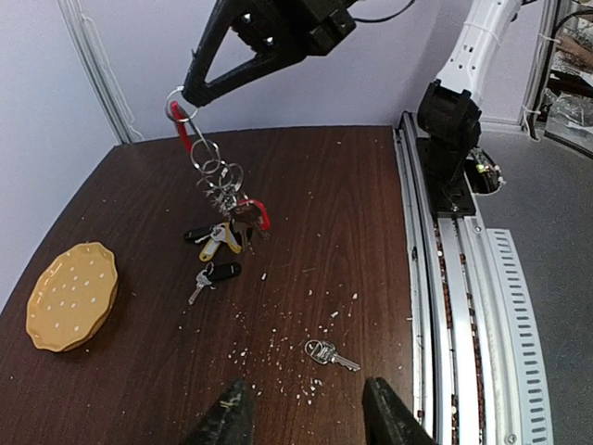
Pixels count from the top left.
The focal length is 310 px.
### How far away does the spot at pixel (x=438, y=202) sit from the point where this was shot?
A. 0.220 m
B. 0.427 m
B

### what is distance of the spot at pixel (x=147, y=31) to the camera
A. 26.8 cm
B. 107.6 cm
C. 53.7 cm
C

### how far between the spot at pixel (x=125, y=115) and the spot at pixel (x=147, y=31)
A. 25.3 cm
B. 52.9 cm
A

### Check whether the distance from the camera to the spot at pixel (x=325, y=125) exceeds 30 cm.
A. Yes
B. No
A

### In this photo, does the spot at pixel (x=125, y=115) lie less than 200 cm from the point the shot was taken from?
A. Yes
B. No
A

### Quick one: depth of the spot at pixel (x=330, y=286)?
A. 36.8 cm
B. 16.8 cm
A

